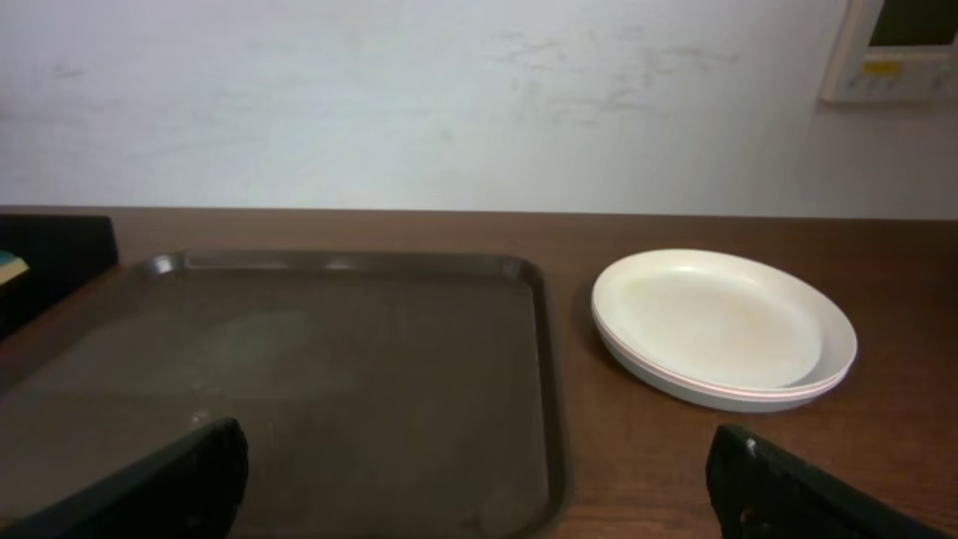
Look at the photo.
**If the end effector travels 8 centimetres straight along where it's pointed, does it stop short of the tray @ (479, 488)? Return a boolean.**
True

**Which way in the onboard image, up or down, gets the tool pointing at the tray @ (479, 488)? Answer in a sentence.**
Head down to aim at the tray @ (479, 488).

